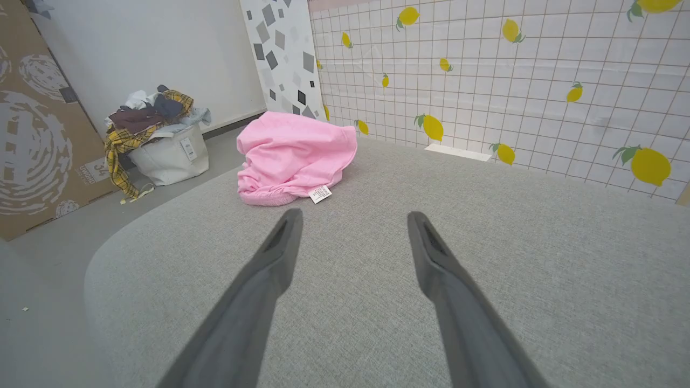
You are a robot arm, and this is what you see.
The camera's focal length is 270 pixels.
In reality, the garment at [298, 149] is 147 millimeters wide.
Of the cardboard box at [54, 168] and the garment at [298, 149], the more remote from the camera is the cardboard box.
